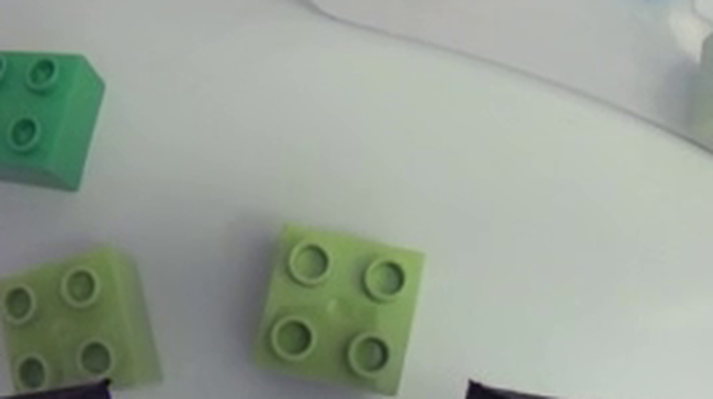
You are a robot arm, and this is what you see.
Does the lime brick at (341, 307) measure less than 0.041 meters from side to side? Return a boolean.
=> True
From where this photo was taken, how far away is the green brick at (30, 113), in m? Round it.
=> 0.14 meters
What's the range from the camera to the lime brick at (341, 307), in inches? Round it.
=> 5 inches
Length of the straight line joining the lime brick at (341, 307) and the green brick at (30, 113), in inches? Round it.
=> 4 inches
